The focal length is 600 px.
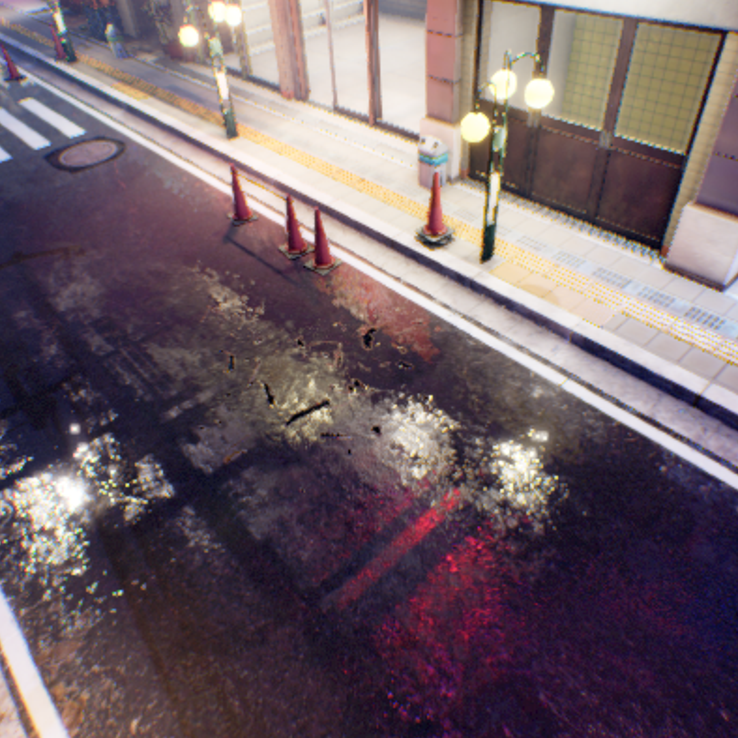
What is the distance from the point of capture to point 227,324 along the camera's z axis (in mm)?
7204

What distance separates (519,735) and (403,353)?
3721mm

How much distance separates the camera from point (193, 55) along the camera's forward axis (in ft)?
45.8

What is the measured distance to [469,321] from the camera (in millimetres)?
7026

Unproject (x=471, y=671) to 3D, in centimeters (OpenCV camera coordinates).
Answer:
(70, 209, 432)

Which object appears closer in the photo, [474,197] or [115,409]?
[115,409]

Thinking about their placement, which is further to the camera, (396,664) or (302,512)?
(302,512)

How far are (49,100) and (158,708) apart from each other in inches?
553

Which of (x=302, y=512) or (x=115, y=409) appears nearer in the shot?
(x=302, y=512)

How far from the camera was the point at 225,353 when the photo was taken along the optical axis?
6.84m

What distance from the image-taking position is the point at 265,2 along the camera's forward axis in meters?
14.2

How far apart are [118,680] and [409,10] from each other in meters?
16.7

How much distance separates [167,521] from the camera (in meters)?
5.29

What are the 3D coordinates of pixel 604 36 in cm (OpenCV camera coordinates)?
(370, -527, 925)

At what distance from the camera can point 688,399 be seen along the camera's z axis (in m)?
5.88

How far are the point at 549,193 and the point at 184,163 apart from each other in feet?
21.2

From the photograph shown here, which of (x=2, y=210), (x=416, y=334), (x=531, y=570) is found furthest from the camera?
(x=2, y=210)

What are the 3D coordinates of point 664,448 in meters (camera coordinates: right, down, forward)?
(2.69, 0.71, 5.60)

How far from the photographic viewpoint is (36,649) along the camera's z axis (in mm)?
4563

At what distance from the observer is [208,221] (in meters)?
9.02

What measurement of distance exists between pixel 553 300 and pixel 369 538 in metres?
3.53

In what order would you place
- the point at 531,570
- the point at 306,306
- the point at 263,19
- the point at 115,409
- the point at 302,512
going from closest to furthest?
the point at 531,570 → the point at 302,512 → the point at 115,409 → the point at 306,306 → the point at 263,19

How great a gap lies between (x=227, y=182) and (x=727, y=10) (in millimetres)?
7293
